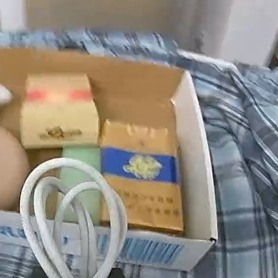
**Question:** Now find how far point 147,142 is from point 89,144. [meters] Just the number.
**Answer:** 0.044

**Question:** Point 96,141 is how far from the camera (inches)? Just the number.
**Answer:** 9.2

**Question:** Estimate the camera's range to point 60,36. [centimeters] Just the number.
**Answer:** 39.0

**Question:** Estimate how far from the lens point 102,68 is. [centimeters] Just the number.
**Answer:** 29.8

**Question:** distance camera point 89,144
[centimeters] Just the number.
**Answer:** 23.4

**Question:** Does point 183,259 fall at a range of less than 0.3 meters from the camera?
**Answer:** yes

